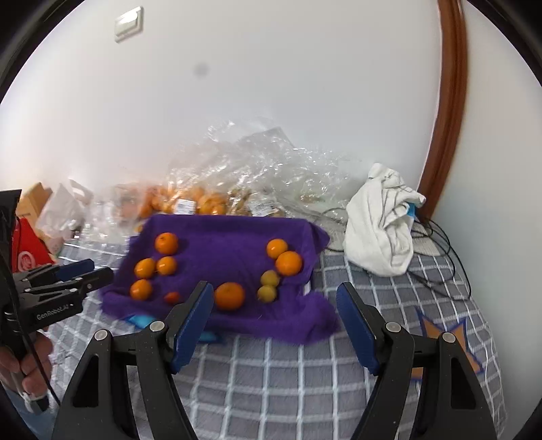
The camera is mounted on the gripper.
(1) Which is further into the scene, the point at column 434, row 312 or the point at column 326, row 402?
Solution: point at column 434, row 312
(2) Quick one: the point at column 251, row 129 or the point at column 404, row 323, which is farther out from the camera?
Solution: point at column 251, row 129
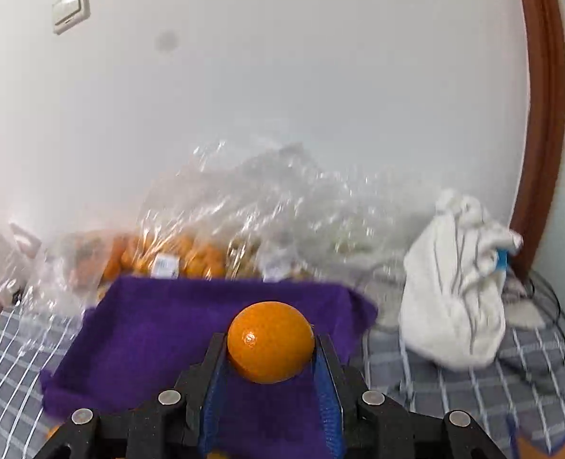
(3) Which is further into the scene, the point at column 428, row 102 or the point at column 488, row 284?
Solution: point at column 428, row 102
(4) Quick one: the point at column 324, row 91 or the point at column 92, row 189, which is farther out from the camera?
Solution: point at column 92, row 189
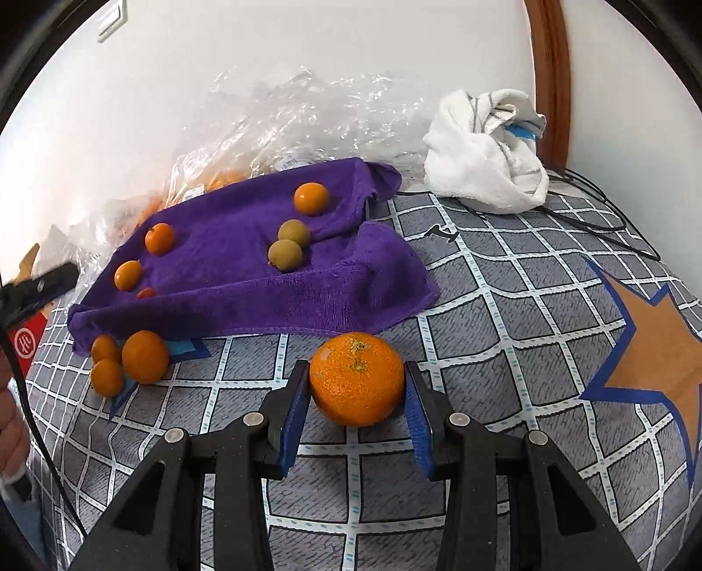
(5) Which is further into the scene, the point at column 564, row 299 or the point at column 162, row 319?
Solution: point at column 162, row 319
(6) Quick one: the point at column 385, row 364 or the point at column 287, row 254, which is farther out from the camera?
Solution: point at column 287, row 254
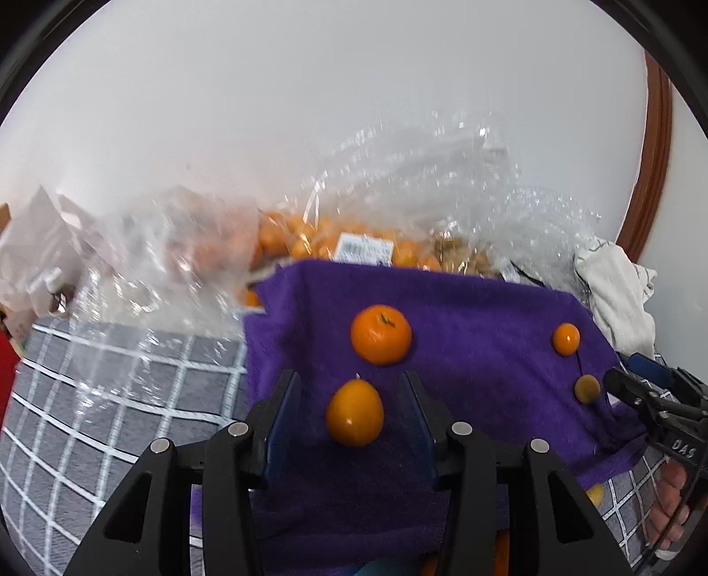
(7) Which is further into the scene, the point at column 581, row 322 or the point at column 490, row 378?
Solution: point at column 581, row 322
(8) Quick one: the point at column 469, row 394 or the point at column 272, row 259, which is farther out from the camera?
Solution: point at column 272, row 259
